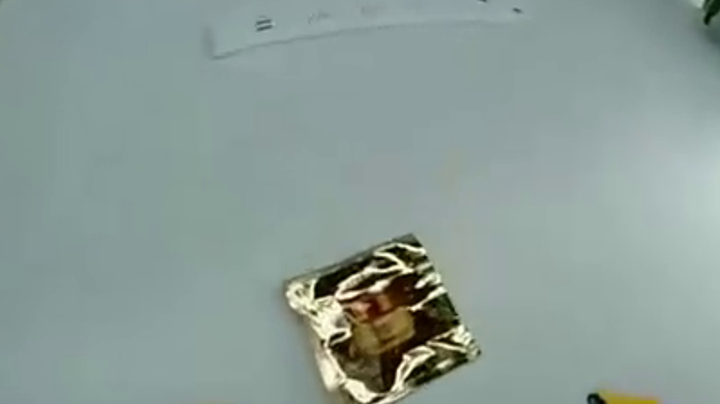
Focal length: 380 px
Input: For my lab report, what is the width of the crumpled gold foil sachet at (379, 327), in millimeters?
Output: 64
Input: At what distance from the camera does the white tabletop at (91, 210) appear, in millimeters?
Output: 159
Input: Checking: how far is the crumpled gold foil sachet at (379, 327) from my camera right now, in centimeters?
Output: 15.7
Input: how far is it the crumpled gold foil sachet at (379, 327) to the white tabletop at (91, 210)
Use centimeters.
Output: 17.2
